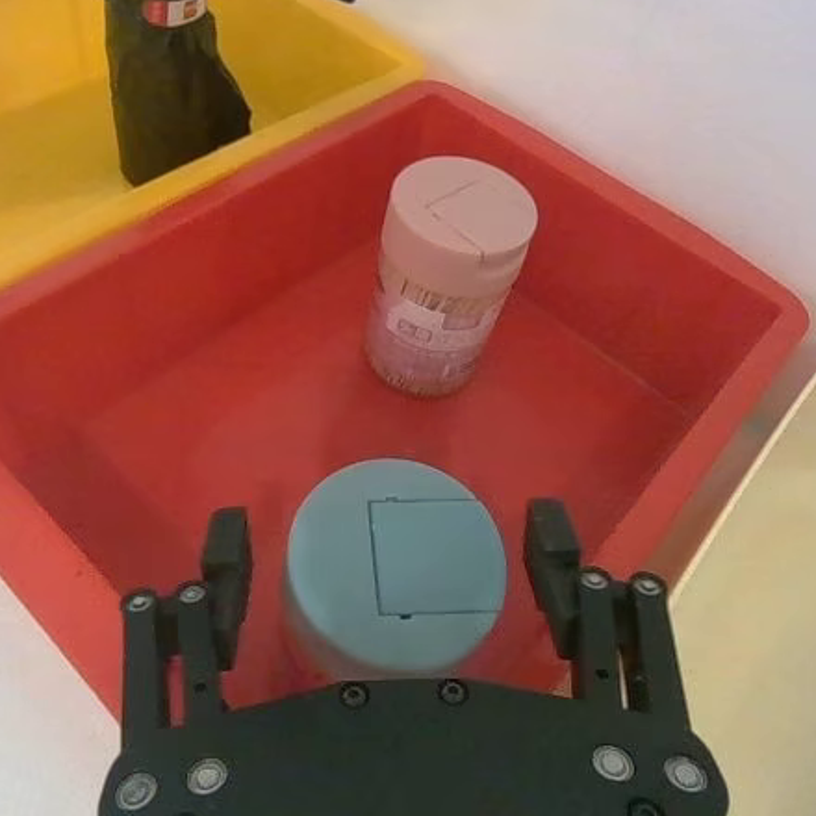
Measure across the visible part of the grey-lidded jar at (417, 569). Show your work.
Physical size ≈ 4.9 cm
Endpoints: (286, 569), (507, 569)
Size in the image = 507 − 286 = 221 px
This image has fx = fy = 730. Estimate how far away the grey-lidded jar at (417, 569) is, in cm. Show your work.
Depth = focal length × physical size / size in the image = 730 × 4.9 / 221 = 16.2 cm
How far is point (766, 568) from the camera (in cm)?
26.5
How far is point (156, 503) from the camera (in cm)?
24.8
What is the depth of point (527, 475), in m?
0.274
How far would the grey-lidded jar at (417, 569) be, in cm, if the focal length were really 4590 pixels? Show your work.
Depth = focal length × physical size / size in the image = 4590 × 4.9 / 221 = 101.8 cm
